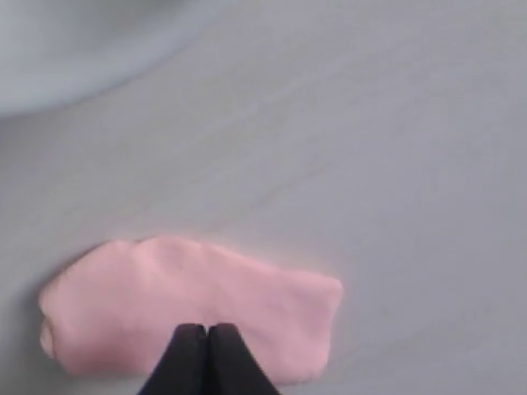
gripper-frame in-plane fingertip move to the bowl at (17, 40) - Left 0.039 m, up 0.069 m.
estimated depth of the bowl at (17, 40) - 0.109 m.
